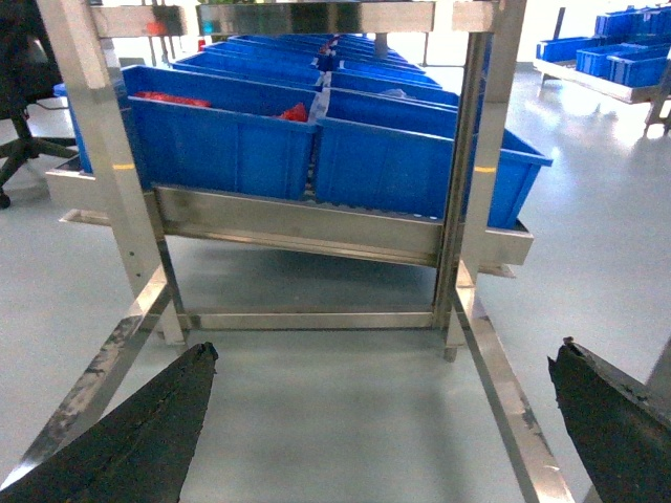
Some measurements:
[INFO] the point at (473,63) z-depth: 65 cm
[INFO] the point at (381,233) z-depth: 87 cm
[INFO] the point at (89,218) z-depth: 87 cm
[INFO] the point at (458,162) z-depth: 74 cm
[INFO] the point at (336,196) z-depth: 89 cm
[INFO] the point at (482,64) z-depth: 63 cm
